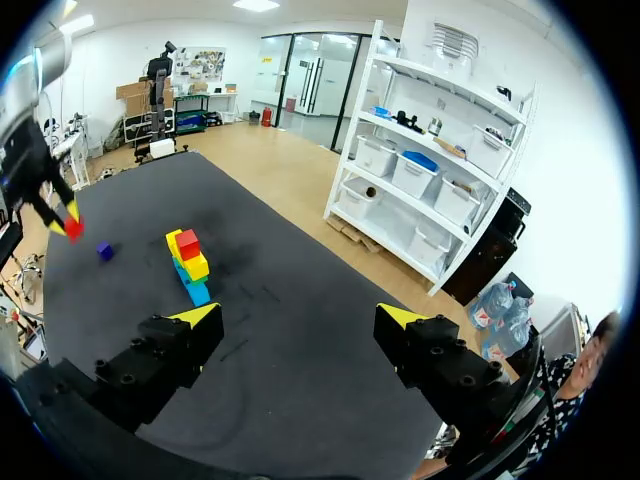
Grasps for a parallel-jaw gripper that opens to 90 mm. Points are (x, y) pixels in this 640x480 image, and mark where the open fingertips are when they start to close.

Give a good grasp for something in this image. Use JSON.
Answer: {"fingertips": [[169, 258], [198, 238]]}

